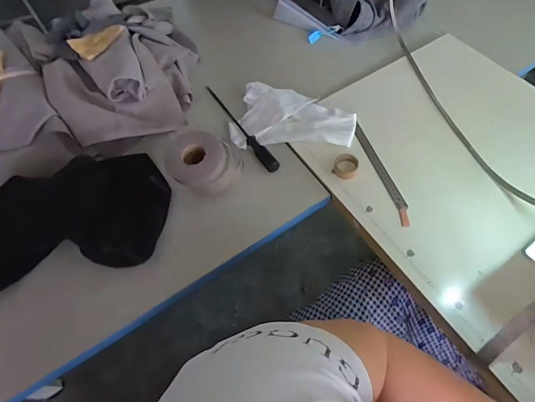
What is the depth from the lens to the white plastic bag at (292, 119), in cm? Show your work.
Opposite edges: (228, 124), (356, 122)
Physical span across the line of sight ≈ 26.0 cm
Span in the image = √((356 − 228)² + (124 − 122)²) = 128 px
Focal length ≈ 340 px
Depth = focal length × physical span ÷ span in the image = 340 × 26.0 ÷ 128 = 69.1 cm
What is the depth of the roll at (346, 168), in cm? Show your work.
Opposite edges: (333, 166), (358, 166)
Physical span across the line of sight ≈ 4.8 cm
Span in the image = 358 − 333 = 25 px
Depth = focal length × physical span ÷ span in the image = 340 × 4.8 ÷ 25 = 65.3 cm
